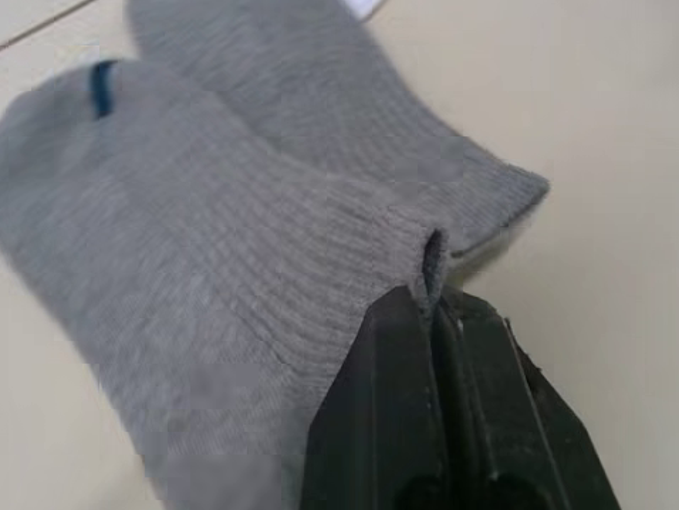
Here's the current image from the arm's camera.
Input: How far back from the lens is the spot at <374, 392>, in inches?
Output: approx. 2.6 in
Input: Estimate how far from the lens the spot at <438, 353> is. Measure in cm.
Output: approx. 7.6 cm
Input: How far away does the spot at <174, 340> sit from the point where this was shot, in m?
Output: approx. 0.128 m
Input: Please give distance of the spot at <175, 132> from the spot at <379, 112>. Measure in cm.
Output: approx. 5.8 cm
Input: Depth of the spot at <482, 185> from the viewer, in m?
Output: approx. 0.138 m
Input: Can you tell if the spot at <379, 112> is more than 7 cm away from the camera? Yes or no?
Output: yes
